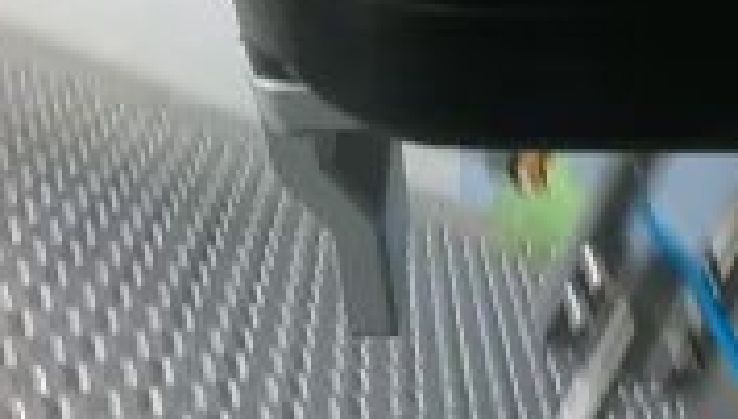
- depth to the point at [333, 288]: 49.3 centimeters
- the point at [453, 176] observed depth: 73.7 centimeters
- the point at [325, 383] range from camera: 41.0 centimeters
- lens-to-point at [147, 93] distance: 63.6 centimeters
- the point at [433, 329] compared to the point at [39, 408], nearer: the point at [39, 408]
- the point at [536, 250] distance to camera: 65.8 centimeters
